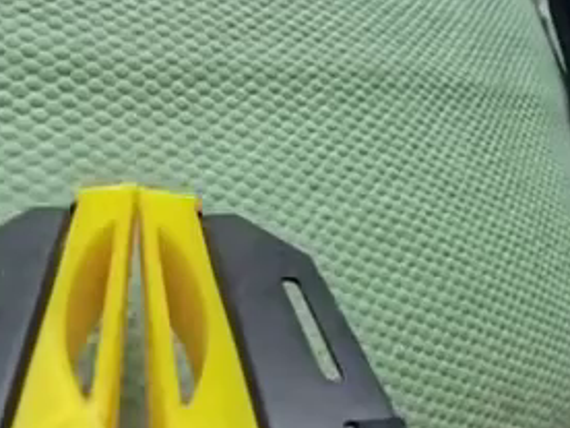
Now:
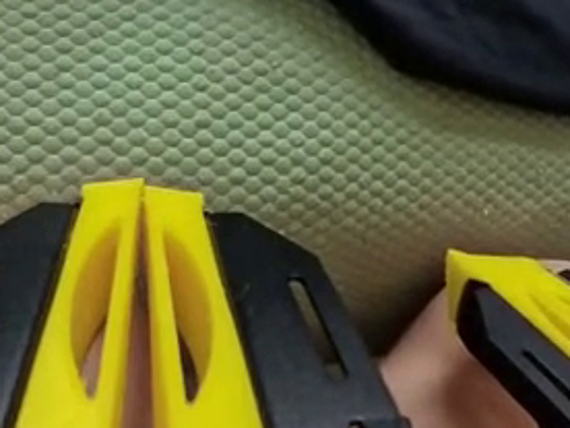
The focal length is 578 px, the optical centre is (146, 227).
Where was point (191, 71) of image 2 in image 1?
out of view
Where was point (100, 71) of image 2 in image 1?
out of view
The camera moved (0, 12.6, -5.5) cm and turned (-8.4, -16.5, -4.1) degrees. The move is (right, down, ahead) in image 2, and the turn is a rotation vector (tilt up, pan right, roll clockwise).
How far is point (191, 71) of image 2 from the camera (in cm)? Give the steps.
Match in image 1: out of view, so can't triangulate
Estimated depth ≈ 20.8 cm
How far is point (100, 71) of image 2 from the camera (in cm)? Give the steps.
Match in image 1: out of view, so can't triangulate
Estimated depth ≈ 20.5 cm
